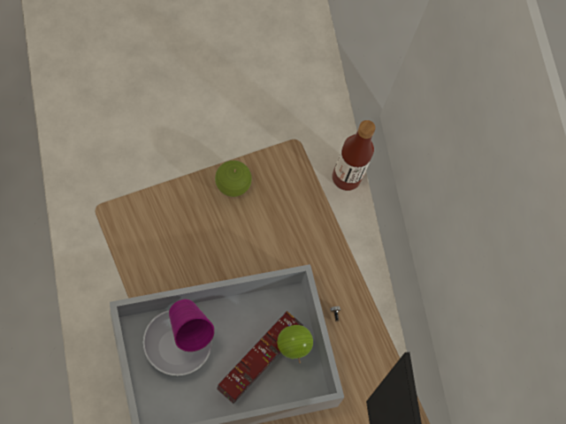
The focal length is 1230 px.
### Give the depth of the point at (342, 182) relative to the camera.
8.0 ft.

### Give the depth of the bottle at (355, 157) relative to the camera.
7.6 ft.

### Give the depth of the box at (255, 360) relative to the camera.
7.4 ft.

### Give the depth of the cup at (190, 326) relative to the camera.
7.4 ft.

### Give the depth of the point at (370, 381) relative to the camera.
7.6 ft.

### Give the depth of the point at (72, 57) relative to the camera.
8.2 ft.

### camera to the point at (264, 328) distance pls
7.6 ft.

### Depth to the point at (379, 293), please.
7.8 ft.

